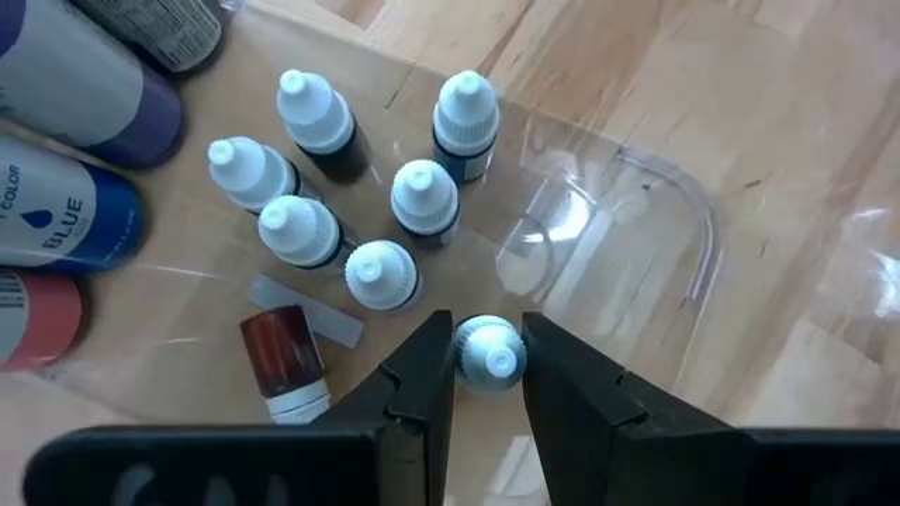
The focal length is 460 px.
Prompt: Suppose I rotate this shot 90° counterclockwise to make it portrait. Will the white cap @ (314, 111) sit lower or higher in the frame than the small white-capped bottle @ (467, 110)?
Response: Lower

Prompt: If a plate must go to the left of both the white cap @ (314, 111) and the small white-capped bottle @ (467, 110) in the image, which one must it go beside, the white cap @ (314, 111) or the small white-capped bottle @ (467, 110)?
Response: The white cap

